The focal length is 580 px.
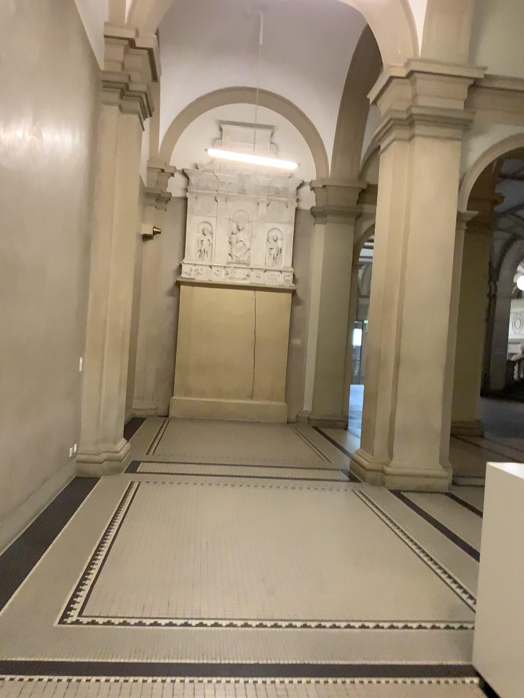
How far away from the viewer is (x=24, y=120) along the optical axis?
371cm

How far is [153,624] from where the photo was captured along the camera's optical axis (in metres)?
3.01

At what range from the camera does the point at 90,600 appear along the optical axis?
3.22 meters

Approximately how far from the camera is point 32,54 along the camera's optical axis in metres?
3.88

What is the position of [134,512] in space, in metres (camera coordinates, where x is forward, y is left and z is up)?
(4.78, 1.06, -1.36)

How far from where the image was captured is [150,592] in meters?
3.38

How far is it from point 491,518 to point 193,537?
7.79 ft

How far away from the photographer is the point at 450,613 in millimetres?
3373

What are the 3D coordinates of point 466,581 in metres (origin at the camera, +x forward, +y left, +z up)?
(3.88, -1.35, -1.56)

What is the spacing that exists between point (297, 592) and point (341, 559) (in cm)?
68

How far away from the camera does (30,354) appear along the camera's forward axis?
4129 millimetres

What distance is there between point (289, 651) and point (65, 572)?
1512 mm

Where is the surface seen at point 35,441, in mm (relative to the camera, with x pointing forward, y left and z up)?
(4414, 1724, -718)

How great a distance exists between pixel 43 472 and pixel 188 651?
8.06 ft

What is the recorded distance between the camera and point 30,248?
3.94 metres

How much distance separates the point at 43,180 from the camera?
413cm
